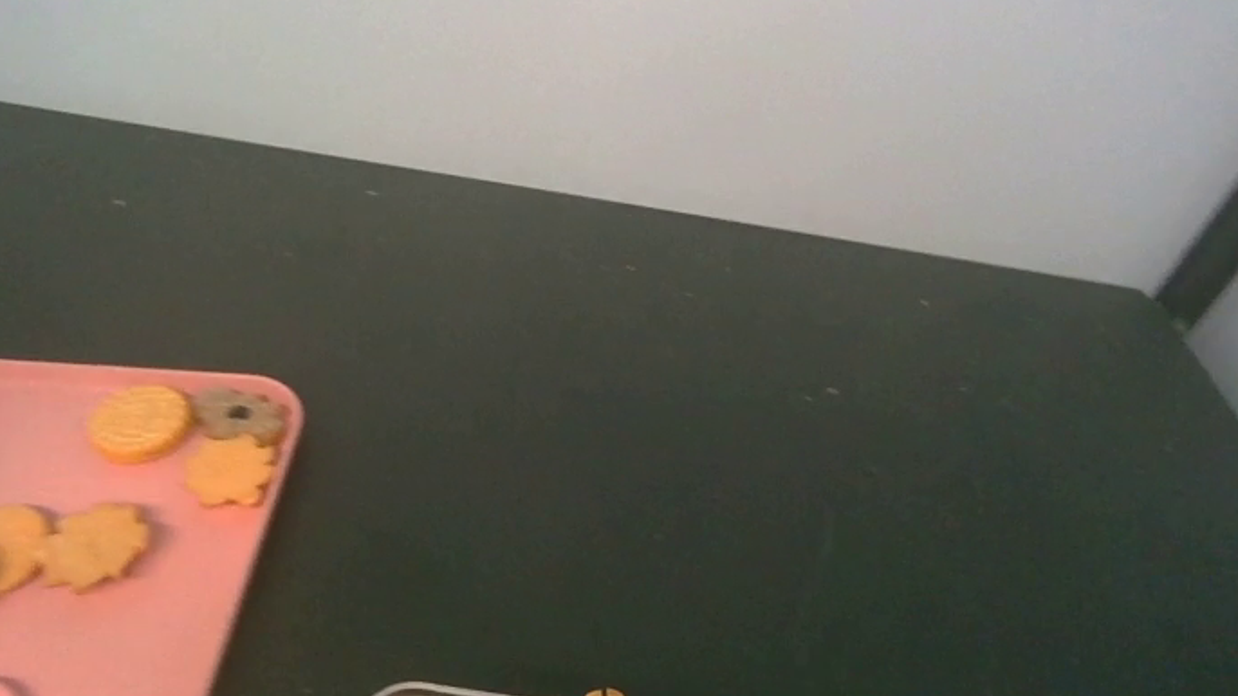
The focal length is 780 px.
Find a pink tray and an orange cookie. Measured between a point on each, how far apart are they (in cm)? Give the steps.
Pink tray: pixel (105, 653), depth ≈ 31.1 cm
Orange cookie: pixel (138, 428), depth ≈ 38.6 cm
Difference in the image plane ≈ 8.7 cm
Depth difference = 38.6 - 31.1 = 7.5 cm
Total distance = sqrt(difference in the image plane^2 + depth difference^2) = sqrt(8.7^2 + 7.5^2) = 11.5 cm
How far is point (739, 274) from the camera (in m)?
0.56
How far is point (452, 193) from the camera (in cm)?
60.5
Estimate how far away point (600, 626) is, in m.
0.35
